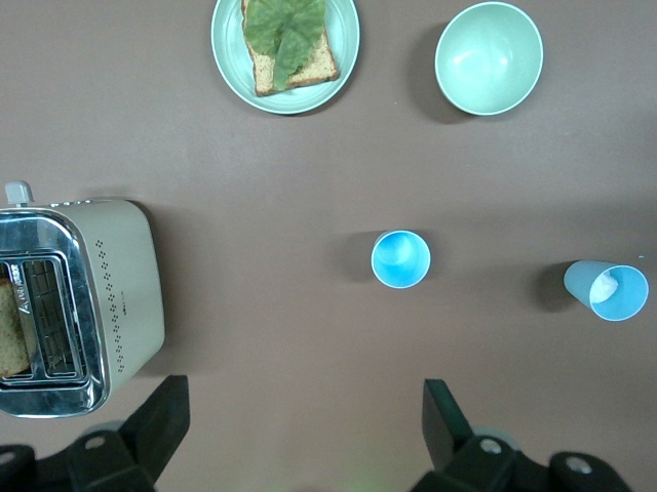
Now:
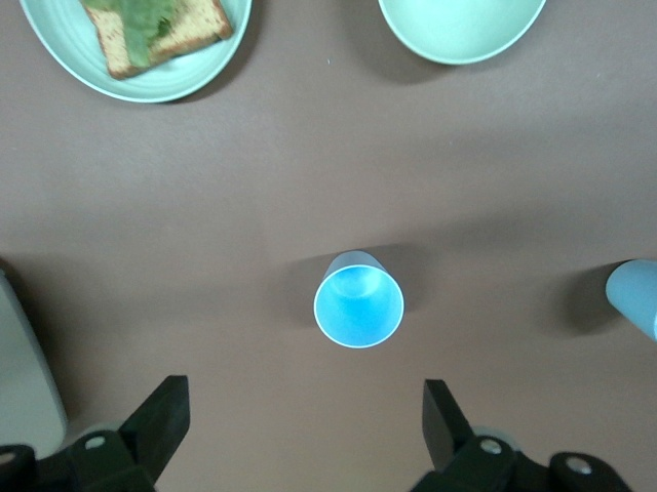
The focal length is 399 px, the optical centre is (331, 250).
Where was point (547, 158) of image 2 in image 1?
[530, 183]
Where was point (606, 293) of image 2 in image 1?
[564, 281]
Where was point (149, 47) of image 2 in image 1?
[286, 79]
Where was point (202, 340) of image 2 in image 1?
[276, 284]
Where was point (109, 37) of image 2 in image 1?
[260, 70]
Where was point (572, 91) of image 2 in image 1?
[549, 141]
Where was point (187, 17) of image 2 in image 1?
[312, 65]
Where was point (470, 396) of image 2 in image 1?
[463, 349]
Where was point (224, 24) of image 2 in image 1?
[335, 71]
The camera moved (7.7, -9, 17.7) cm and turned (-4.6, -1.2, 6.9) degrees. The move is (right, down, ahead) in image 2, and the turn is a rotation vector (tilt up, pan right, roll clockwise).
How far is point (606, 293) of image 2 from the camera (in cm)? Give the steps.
Match in image 1: (564, 281)
Lens distortion: small
With the camera's turn undone = (564, 281) rotated by (4.6, 1.2, -6.9) degrees = (575, 220)
Disparity in y = 220 - 293 = -73 px
Pixels from centre = 220 - 250 = -30 px
Depth = (focal length * move down - pixels from centre * move ahead) / disparity = (399 * (-9) - (-30) * 17.7) / (-73) = (-3591 - (-531)) / (-73) = -3060 / (-73) = 41.9 cm
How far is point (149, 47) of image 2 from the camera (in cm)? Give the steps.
Match in image 1: (286, 79)
Lens distortion: small
With the camera's turn undone = (286, 79) rotated by (4.6, 1.2, -6.9) degrees = (270, 47)
Disparity in x = 270 - 149 = 121 px
Pixels from centre = 270 - 331 = -61 px
Depth = (focal length * move right - pixels from centre * move ahead) / disparity = (399 * 7.7 - (-61) * 17.7) / 121 = (3072.3 - (-1079.7)) / 121 = 4152 / 121 = 34.3 cm
